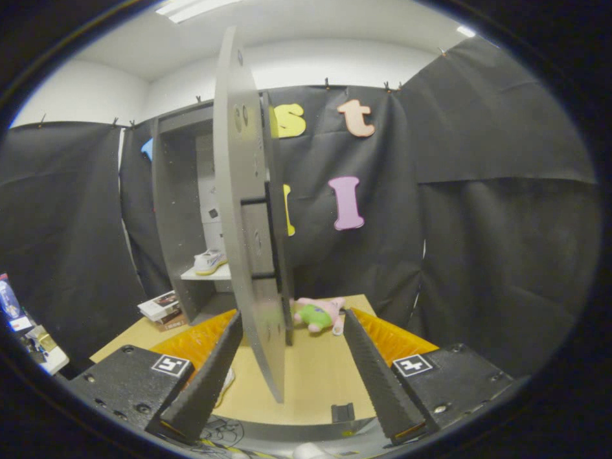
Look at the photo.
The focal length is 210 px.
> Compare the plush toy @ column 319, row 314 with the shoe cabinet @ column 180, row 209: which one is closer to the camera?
the shoe cabinet
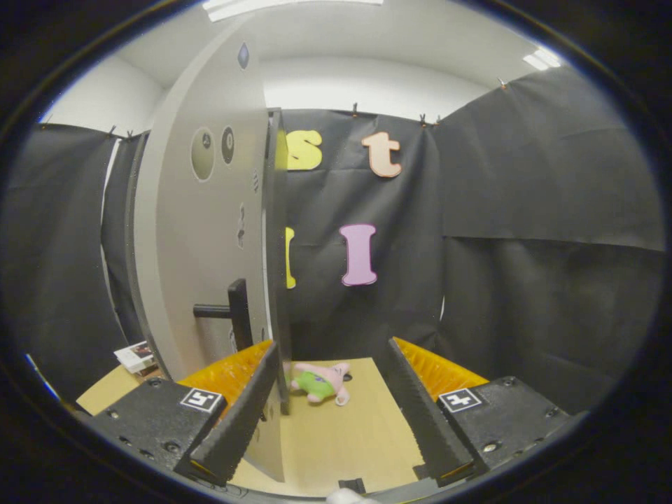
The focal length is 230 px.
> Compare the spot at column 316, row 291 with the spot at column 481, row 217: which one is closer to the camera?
the spot at column 481, row 217
